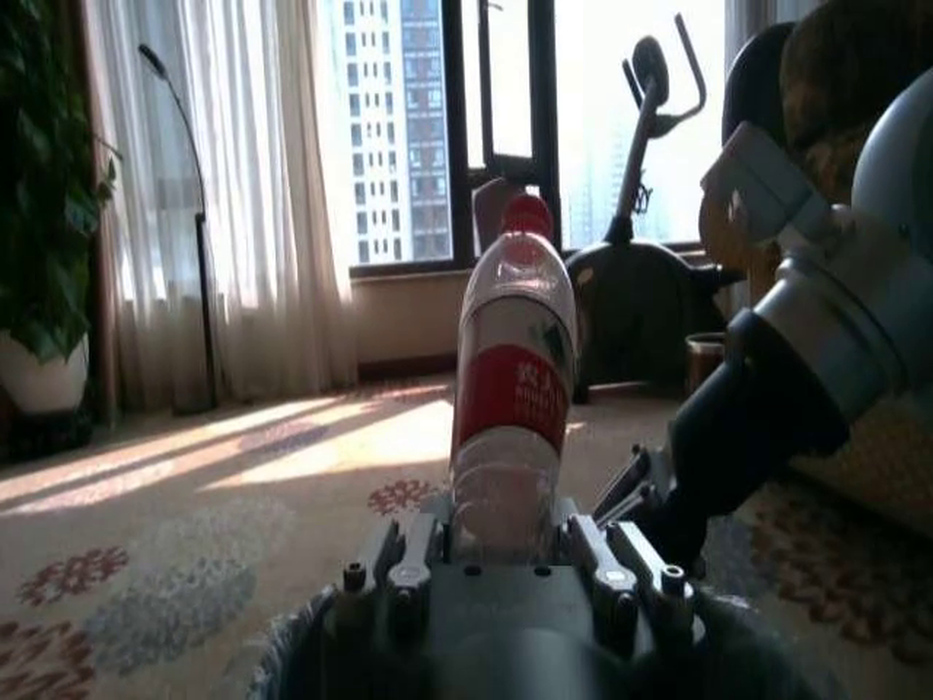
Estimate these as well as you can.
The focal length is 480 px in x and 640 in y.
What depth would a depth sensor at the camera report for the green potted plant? 192.5 cm.
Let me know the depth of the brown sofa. 109.2 cm.
